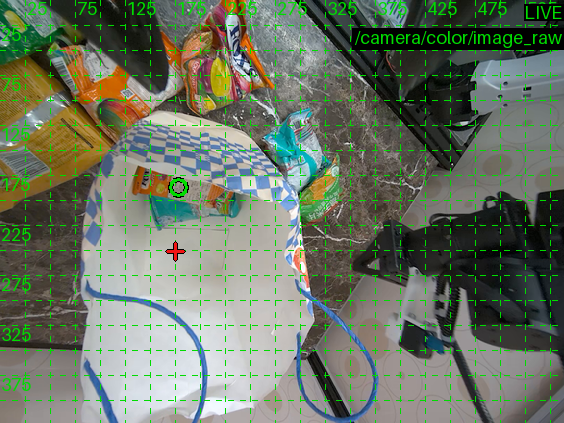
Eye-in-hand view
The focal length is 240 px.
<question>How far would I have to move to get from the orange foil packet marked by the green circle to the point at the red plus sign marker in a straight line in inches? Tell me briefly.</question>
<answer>Roughly 5.8 in in a straight line.</answer>
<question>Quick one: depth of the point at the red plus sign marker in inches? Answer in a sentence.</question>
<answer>I'd say 18.1 in.</answer>
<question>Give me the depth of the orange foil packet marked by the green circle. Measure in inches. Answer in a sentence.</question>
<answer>It's about 14.7 in away.</answer>
